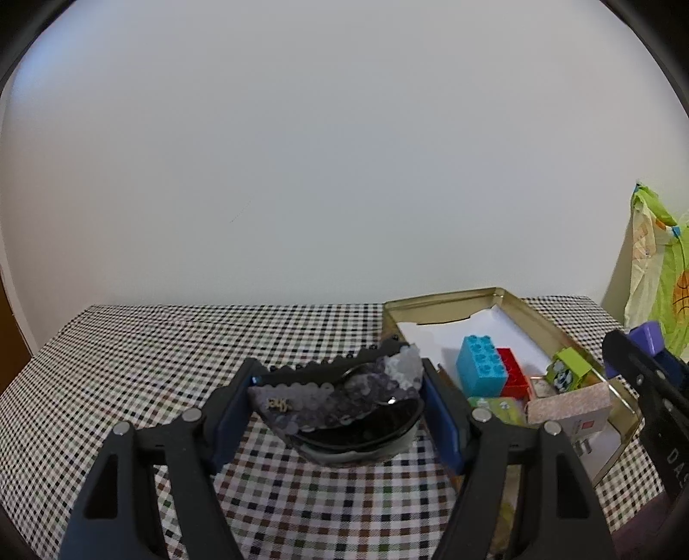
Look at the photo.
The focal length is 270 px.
### Could you tell me how far apart the tin at pixel x=534, y=315 and the sequined hair clip at pixel x=345, y=396 really are (centimetres)? Digits only.
30.2

### Tell me the distance between the camera and the checked tablecloth at pixel x=151, y=345. (in centimetres) Digits only.
31.0

### How far is the sequined hair clip at pixel x=345, y=396 from where the picture was taken (centimetres)? Digits only.
8.3

### How far would I have to move to get from the checked tablecloth at pixel x=151, y=345 to the blue building brick at pixel x=480, y=366 in a straight line (centimetres)? Digits only.
41.4

### how far is the red brick at pixel x=513, y=373 from point x=317, y=342 in real life
(in centimetres) Digits only.
22.7

### Can you tell how far point x=317, y=342 is from the camera (centimetres)? Digits only.
32.3

